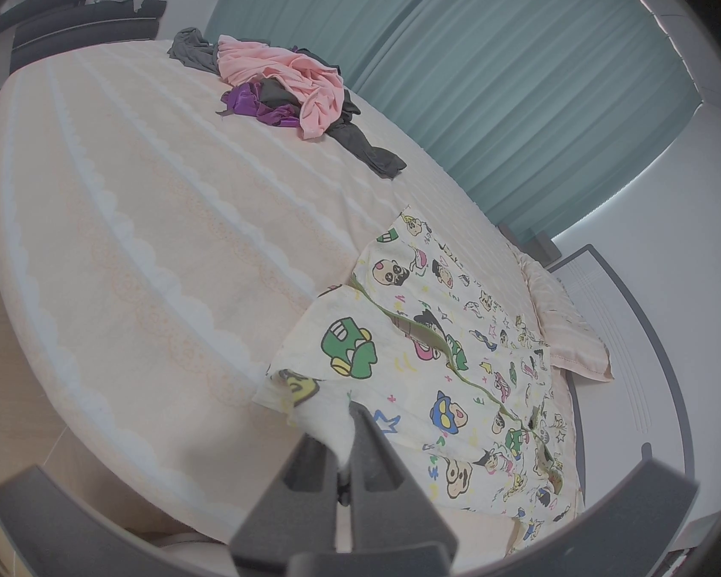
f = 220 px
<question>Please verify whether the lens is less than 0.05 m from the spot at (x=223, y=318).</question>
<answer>no</answer>
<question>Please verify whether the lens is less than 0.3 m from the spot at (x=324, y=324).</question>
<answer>yes</answer>
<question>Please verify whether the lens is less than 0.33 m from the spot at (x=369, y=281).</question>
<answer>yes</answer>
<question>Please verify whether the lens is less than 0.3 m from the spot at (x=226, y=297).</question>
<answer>yes</answer>
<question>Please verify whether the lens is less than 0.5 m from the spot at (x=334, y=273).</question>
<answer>yes</answer>
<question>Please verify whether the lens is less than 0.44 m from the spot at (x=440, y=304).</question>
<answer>yes</answer>
